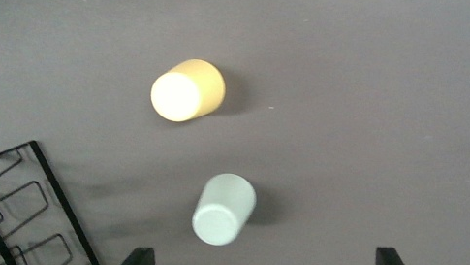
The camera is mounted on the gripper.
Q: For this image, determine the depth of the yellow cup near (190,90). Answer in cm. Just the number.
A: 42
Q: The yellow cup near (190,90) width? Answer in cm. Just the number.
A: 6
